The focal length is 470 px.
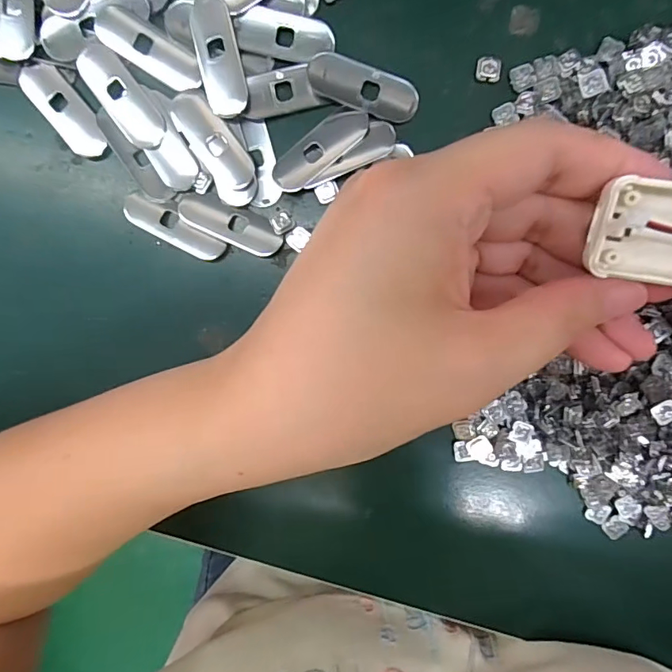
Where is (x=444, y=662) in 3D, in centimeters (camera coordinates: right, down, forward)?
(5.0, 15.2, 21.7)

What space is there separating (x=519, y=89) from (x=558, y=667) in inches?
10.28

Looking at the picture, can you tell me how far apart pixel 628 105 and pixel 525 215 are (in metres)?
0.122

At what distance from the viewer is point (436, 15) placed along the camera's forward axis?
8.17 inches

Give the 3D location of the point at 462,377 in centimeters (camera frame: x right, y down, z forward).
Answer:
(2.9, 1.0, 10.8)

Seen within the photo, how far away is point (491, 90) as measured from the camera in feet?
0.683

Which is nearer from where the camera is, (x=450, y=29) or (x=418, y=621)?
(x=450, y=29)

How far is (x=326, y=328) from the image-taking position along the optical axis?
109mm

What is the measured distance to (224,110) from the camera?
0.210 meters

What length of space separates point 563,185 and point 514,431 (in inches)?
5.23

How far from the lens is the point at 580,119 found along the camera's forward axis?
0.659 feet

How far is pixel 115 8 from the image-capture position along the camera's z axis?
20.8 centimetres

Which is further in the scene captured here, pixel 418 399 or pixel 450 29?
pixel 450 29

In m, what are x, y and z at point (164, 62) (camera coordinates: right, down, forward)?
(-0.078, -0.124, 0.211)

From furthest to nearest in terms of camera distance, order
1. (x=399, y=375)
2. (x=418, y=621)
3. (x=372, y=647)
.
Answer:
(x=418, y=621) → (x=372, y=647) → (x=399, y=375)

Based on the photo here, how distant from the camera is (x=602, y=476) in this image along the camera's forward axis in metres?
0.219

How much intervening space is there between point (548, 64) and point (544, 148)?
12.8cm

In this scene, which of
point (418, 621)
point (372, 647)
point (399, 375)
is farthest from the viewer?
point (418, 621)

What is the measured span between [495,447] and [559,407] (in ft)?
0.112

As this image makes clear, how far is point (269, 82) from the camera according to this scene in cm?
21.0

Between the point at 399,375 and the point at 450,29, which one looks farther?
the point at 450,29

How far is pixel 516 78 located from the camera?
20.6 centimetres

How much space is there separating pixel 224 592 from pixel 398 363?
30.3 cm
